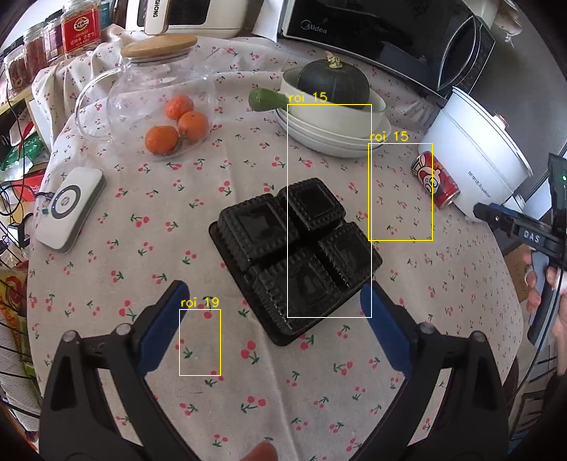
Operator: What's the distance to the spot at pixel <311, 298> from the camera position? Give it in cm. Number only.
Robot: 13.6
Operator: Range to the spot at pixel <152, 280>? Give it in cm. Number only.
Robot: 14.6
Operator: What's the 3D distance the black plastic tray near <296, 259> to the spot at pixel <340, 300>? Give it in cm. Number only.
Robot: 4.8
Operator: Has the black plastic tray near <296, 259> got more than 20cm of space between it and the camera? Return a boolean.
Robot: False
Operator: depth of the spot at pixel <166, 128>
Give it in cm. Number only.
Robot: 20.0
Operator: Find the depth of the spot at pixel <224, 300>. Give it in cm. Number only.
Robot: 15.3
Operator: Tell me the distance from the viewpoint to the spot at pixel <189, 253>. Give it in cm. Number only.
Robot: 16.6
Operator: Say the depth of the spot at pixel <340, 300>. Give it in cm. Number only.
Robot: 15.1
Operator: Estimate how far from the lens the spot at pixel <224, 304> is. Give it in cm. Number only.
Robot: 15.1
